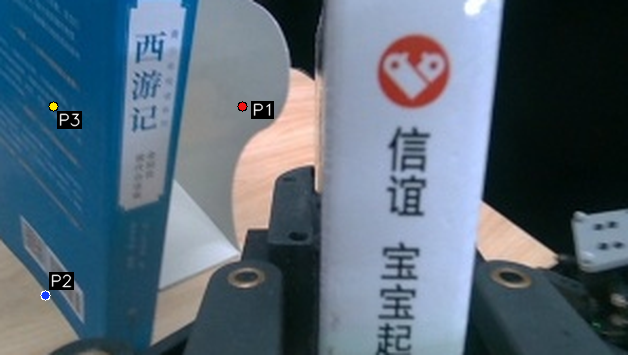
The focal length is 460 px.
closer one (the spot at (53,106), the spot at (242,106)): the spot at (53,106)
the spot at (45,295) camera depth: 26.9 centimeters
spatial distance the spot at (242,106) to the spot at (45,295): 16.6 centimeters
